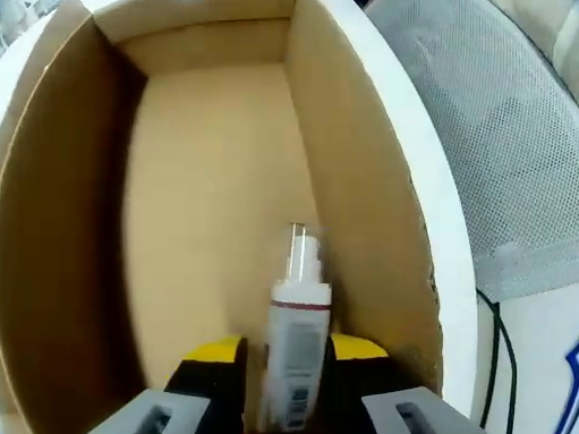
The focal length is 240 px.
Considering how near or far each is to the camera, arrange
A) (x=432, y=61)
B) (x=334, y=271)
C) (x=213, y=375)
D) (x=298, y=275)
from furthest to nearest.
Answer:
(x=432, y=61) → (x=334, y=271) → (x=298, y=275) → (x=213, y=375)

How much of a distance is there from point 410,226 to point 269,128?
0.126m

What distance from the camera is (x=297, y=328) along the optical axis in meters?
0.098

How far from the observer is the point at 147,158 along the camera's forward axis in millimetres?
141

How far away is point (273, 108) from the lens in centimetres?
16.8

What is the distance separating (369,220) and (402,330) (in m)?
0.044

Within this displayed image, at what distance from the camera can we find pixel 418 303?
0.063 meters

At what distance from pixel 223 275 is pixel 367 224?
84mm

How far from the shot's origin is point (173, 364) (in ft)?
0.358

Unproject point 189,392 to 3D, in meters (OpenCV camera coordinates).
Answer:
(-0.033, 0.057, 0.058)

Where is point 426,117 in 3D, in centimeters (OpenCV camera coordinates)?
(14.0, -10.4, 20.1)

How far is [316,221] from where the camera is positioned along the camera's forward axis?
0.147 meters

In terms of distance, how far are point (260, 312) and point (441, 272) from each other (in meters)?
0.138

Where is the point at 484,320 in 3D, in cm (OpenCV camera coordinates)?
(18.7, 9.4, 15.6)

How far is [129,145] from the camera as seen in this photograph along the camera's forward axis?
141 mm

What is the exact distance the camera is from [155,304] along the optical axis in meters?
0.118

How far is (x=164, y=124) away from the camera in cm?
15.0

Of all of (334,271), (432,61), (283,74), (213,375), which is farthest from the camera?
(432,61)

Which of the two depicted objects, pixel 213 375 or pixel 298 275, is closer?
pixel 213 375

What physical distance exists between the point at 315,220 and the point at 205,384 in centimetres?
11.0

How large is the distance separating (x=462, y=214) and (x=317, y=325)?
0.561ft

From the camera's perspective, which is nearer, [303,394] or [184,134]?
[303,394]

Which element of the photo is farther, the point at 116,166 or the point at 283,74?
the point at 283,74
